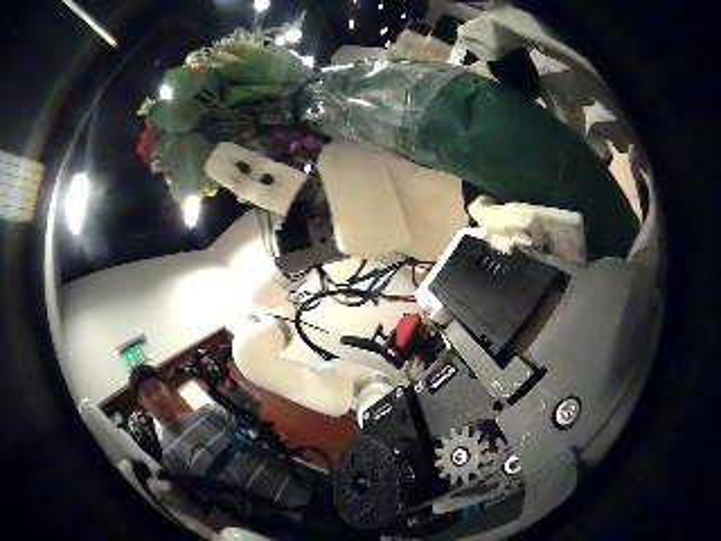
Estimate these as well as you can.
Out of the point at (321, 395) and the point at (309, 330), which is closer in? the point at (321, 395)
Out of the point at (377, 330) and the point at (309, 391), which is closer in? the point at (309, 391)
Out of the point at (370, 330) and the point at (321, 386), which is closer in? the point at (321, 386)
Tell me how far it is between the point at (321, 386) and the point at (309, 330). around 202.1 cm
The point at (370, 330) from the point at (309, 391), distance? around 215.7 cm
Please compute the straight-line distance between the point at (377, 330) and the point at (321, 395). around 184.3 cm
